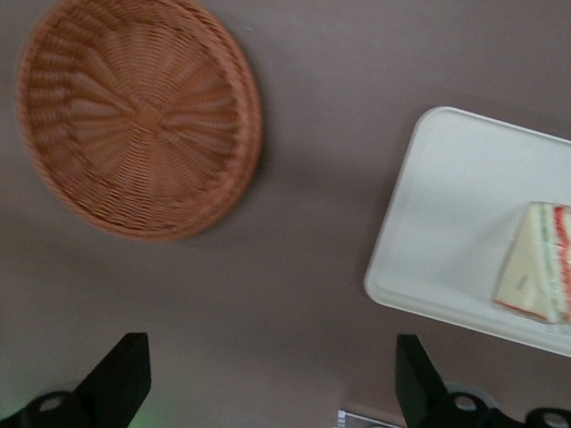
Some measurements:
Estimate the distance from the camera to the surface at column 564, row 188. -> approximately 492 mm
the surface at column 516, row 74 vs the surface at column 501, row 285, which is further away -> the surface at column 501, row 285
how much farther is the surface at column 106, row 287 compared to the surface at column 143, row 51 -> approximately 119 mm
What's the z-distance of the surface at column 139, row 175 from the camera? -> approximately 552 mm
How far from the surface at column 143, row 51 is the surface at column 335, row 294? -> approximately 390 mm
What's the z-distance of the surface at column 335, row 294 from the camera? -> approximately 577 mm
